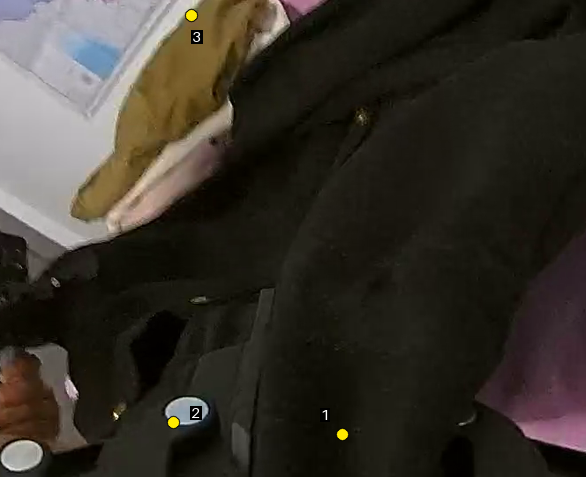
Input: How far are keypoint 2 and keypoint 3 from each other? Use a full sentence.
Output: A string stretched from keypoint 2 to keypoint 3 would measure 634 millimeters.
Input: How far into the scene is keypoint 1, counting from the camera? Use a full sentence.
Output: The depth of keypoint 1 is 76 millimeters.
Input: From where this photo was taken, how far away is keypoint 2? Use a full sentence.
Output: The estimated depth of keypoint 2 from the camera is 82 millimeters.
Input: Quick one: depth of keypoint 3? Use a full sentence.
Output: The estimated depth of keypoint 3 from the camera is 629 millimeters.
